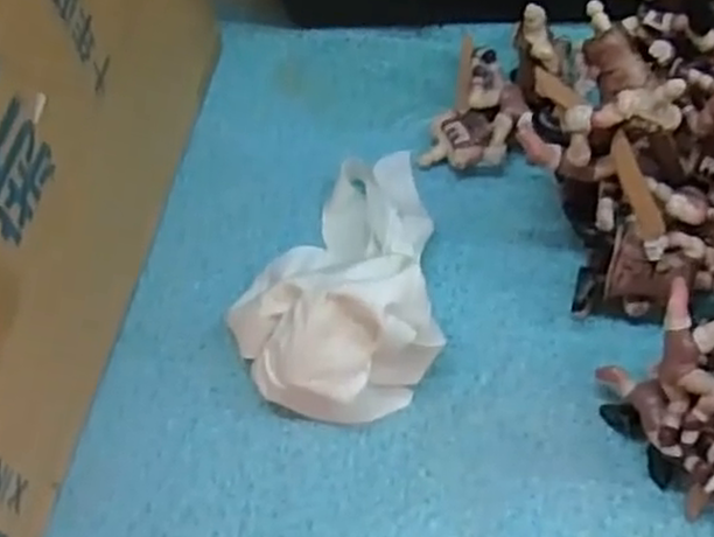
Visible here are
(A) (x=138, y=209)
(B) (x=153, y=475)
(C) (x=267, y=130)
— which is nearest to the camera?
(B) (x=153, y=475)

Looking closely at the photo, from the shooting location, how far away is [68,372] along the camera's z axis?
352 millimetres

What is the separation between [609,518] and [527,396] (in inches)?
2.27

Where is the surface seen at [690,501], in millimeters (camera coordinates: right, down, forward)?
(128, 89, 323)

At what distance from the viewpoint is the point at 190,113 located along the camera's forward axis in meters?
0.445

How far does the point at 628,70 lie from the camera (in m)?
0.361

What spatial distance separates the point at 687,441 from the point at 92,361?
24.2 cm

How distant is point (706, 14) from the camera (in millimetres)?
342

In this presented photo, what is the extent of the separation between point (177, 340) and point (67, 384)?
2.05 inches

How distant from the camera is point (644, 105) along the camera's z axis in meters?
0.311

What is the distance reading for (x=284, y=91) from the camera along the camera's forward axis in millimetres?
459

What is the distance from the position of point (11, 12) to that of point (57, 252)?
0.090 m

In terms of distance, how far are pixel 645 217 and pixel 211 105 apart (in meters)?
0.237

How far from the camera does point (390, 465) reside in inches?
13.62

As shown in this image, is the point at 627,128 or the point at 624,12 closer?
the point at 627,128

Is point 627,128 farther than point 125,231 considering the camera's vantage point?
No

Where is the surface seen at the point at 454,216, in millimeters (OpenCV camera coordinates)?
(46, -25, 406)

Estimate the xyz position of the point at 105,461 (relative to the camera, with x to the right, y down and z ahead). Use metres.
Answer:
(-0.104, 0.080, 0.360)

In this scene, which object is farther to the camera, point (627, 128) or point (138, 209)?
point (138, 209)

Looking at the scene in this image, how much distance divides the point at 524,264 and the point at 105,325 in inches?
7.38

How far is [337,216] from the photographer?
1.337ft

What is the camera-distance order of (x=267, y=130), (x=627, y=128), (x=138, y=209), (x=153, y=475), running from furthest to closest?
(x=267, y=130), (x=138, y=209), (x=153, y=475), (x=627, y=128)

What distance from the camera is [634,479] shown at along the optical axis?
333mm
